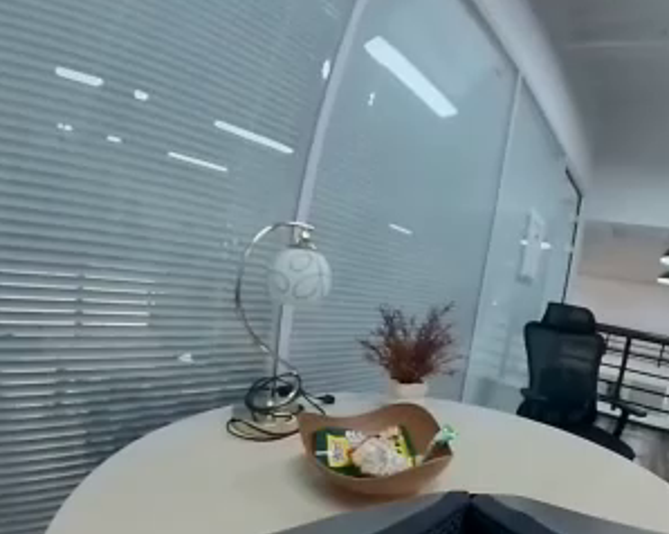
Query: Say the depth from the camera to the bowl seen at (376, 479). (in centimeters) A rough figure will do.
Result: 36 cm or so.
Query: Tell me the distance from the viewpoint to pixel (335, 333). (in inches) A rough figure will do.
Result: Close to 41 in.
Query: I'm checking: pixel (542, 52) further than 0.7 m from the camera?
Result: Yes
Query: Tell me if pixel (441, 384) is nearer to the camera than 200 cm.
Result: Yes
